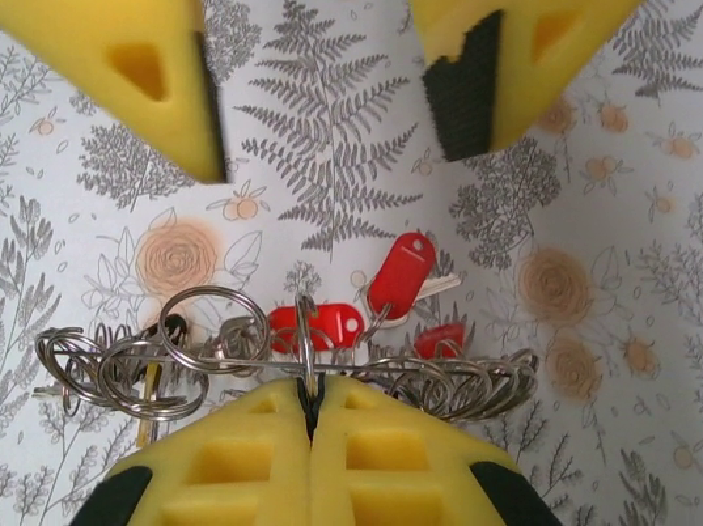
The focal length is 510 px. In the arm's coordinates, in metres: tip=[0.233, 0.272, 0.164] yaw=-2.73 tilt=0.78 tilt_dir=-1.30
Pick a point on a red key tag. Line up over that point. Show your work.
Red key tag: pixel (407, 264)
Where the gripper would land: (261, 397)
Error right in the picture ≈ 0.071 m
Error up in the picture ≈ 0.061 m
Picture right, in the arm's axes = (cos(yaw), sin(yaw)) = (cos(-2.73), sin(-2.73)) = (-0.916, -0.400)
Picture up, in the arm's axes = (-sin(yaw), cos(yaw)) = (0.400, -0.916)
Move = error right × picture right + error up × picture up = 0.071 × (-0.916, -0.400) + 0.061 × (0.400, -0.916) = (-0.041, -0.084) m
Target = tip + move = (0.233, 0.272) + (-0.041, -0.084) = (0.192, 0.188) m
Distance to move = √((-0.041)² + (-0.084)²) = 0.093 m
Lined up before moving (within 0.02 m)? 0.093 ≥ 0.02, so no
